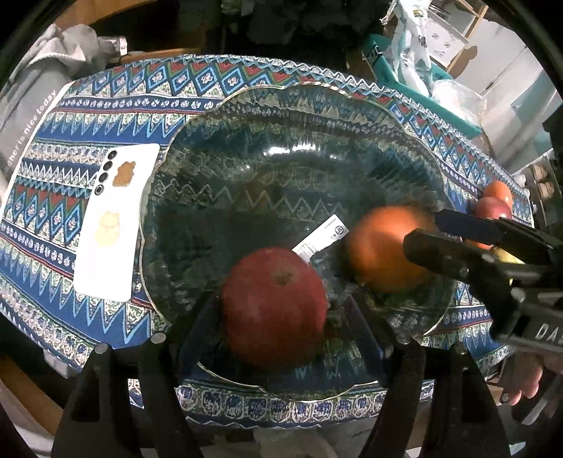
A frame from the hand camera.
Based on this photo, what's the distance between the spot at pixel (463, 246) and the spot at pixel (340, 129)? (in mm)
~159 mm.
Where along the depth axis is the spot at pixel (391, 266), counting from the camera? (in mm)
~123 mm.
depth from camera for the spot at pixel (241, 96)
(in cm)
~16.0 cm.
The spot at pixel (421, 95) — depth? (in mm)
~307 mm.
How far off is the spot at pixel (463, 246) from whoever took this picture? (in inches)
~2.8 in.
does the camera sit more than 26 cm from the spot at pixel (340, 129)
No.
